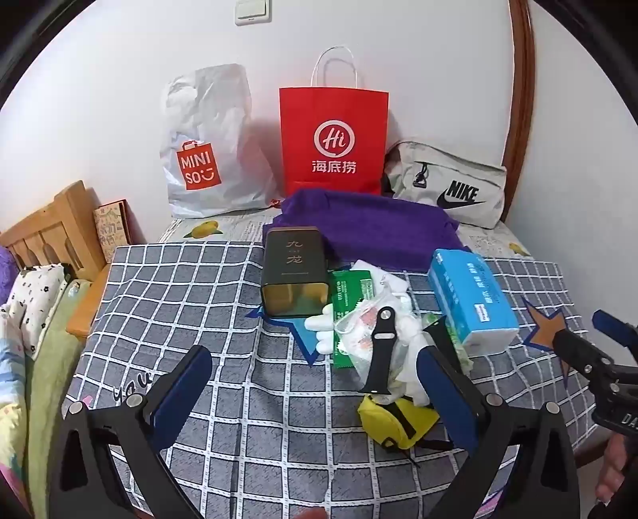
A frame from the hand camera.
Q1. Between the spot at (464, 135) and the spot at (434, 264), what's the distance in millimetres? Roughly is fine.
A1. 522

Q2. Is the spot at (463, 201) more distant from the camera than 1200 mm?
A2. no

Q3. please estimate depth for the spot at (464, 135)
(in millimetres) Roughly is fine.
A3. 543

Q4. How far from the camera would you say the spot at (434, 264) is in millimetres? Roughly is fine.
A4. 348

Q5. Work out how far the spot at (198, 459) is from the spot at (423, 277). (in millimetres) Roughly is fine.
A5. 395

